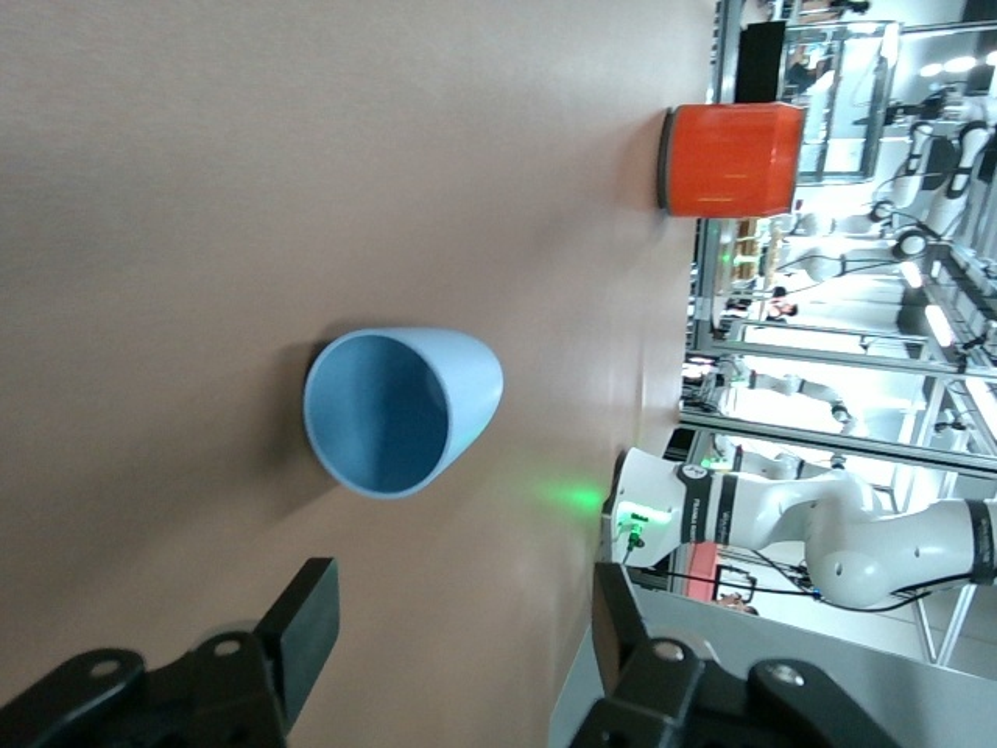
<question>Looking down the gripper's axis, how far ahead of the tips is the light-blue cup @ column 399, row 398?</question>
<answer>Approximately 7.4 inches.</answer>
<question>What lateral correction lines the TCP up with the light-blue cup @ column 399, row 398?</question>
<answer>Left by 2.0 inches.</answer>
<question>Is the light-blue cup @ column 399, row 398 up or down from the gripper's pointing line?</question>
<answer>Up.</answer>
